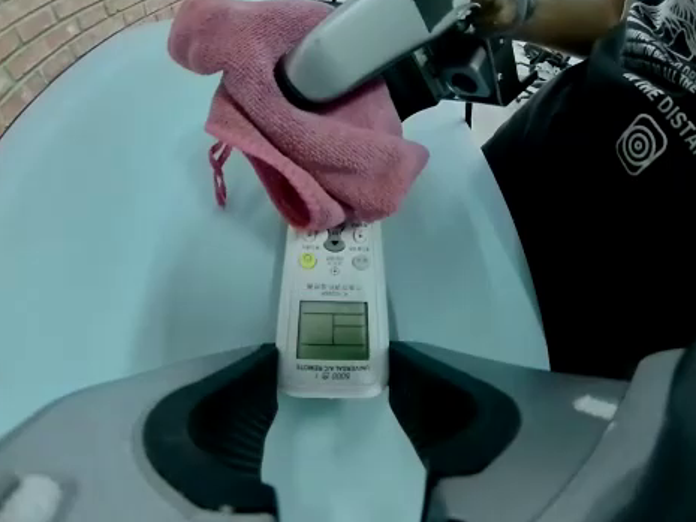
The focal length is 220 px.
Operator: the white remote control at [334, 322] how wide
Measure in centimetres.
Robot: I'd put it at 3.8 centimetres.
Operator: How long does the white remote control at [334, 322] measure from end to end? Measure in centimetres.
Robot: Estimated 5.9 centimetres.
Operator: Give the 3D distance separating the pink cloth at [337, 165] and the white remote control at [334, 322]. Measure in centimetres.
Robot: approx 5.7 centimetres
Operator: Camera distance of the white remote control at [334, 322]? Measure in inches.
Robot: I'd say 2.9 inches.
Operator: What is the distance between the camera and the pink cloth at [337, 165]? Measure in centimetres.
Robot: It's 8.4 centimetres away.
